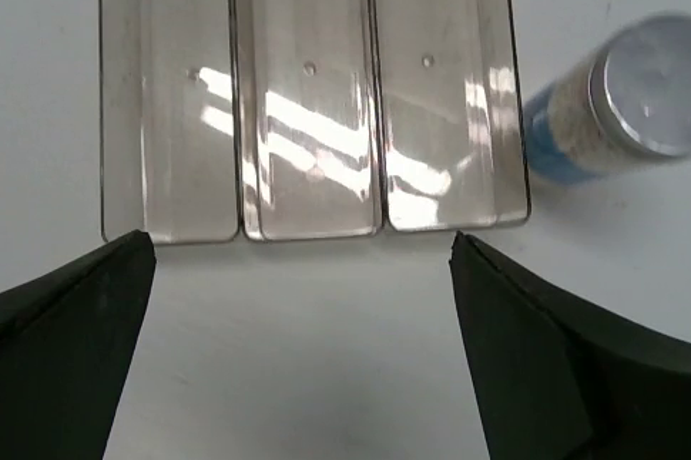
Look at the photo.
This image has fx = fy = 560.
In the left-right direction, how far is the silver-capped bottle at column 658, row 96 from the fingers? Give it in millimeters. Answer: right 136 mm
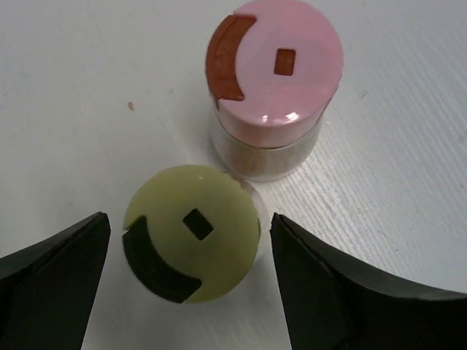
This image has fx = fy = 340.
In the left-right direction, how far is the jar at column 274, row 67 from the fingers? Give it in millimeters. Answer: right 30 mm
